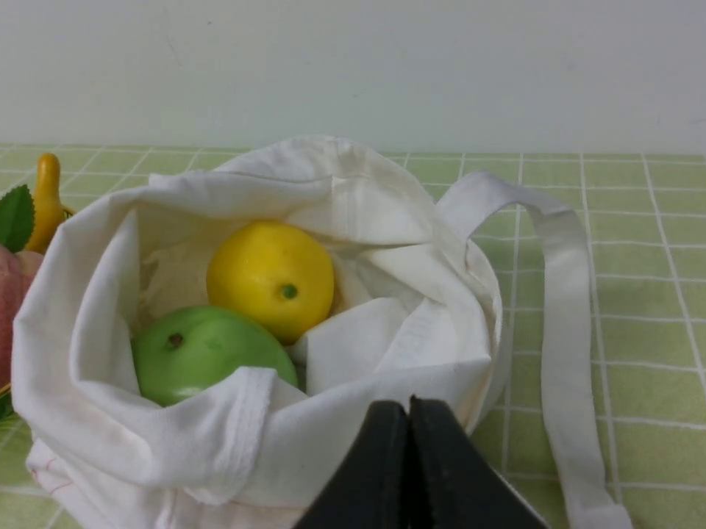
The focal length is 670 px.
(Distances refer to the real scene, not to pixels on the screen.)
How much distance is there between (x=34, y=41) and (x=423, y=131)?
0.35m

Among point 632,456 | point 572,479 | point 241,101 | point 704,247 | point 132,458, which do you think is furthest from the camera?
point 241,101

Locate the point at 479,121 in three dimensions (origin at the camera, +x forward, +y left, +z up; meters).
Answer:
(0.567, -0.107, 0.122)

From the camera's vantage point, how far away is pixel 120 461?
0.697 ft

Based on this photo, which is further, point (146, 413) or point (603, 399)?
point (603, 399)

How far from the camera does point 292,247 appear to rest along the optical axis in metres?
0.32

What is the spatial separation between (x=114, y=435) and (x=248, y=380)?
4.5 centimetres

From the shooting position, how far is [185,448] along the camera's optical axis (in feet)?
0.69

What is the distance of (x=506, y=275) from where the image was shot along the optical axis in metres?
0.42

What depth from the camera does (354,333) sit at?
1.011 ft

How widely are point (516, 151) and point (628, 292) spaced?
0.21 m

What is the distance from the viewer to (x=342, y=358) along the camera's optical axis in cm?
29.8

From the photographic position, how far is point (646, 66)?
1.675 feet

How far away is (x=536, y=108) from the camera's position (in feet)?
1.80

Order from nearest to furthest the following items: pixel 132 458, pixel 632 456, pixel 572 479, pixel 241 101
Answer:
pixel 632 456
pixel 132 458
pixel 572 479
pixel 241 101

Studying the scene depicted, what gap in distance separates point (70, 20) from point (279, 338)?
41.7 cm

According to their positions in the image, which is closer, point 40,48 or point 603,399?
point 603,399

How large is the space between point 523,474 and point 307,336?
11.6cm

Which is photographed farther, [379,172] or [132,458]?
[379,172]

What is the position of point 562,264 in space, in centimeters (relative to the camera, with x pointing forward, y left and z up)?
(38.4, -12.1, 0.0)

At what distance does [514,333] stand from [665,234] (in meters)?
0.16

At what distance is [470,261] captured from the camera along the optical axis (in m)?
0.29

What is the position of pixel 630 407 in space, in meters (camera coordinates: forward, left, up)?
(0.328, -0.138, -0.071)
